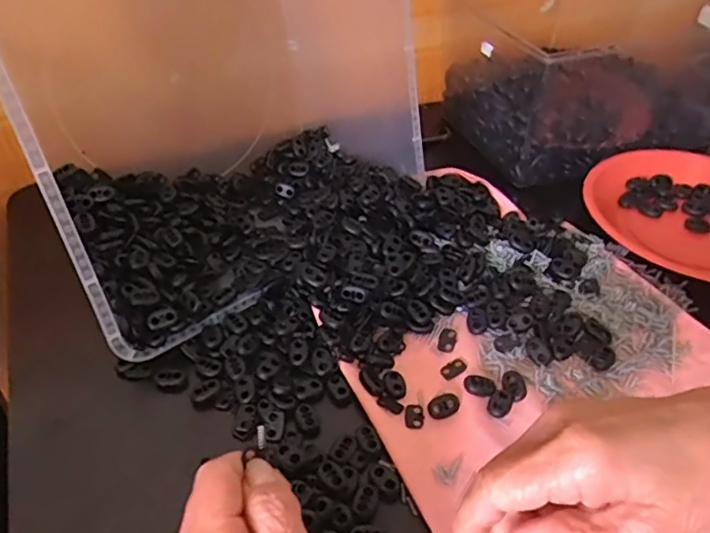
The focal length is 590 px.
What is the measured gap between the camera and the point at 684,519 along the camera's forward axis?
0.226 metres

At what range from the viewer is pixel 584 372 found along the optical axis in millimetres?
419

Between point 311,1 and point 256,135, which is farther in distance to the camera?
point 256,135

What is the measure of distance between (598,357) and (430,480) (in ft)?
0.524

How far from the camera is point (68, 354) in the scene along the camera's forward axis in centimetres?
42.6

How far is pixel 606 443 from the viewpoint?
0.230m

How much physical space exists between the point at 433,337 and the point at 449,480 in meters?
0.114

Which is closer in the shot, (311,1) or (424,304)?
(424,304)

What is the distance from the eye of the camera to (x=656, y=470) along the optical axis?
0.749 feet

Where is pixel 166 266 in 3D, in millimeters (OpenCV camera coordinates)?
(-145, 0, 453)

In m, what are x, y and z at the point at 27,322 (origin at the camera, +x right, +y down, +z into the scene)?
(-0.243, 0.042, 0.436)

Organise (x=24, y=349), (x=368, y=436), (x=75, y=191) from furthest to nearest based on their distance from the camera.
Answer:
(x=75, y=191), (x=24, y=349), (x=368, y=436)

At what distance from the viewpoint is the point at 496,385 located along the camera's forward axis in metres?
0.410

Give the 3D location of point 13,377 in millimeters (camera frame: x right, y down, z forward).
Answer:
(-239, 78, 412)

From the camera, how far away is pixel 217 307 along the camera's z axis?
1.463 feet

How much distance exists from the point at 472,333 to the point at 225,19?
35.4cm

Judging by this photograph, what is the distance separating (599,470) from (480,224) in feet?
0.982

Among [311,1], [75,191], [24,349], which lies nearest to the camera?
[24,349]

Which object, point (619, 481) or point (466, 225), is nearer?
point (619, 481)

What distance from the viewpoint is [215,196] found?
53.5 centimetres

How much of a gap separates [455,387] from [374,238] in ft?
0.468

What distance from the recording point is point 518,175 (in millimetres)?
584

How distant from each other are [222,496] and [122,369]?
0.202m
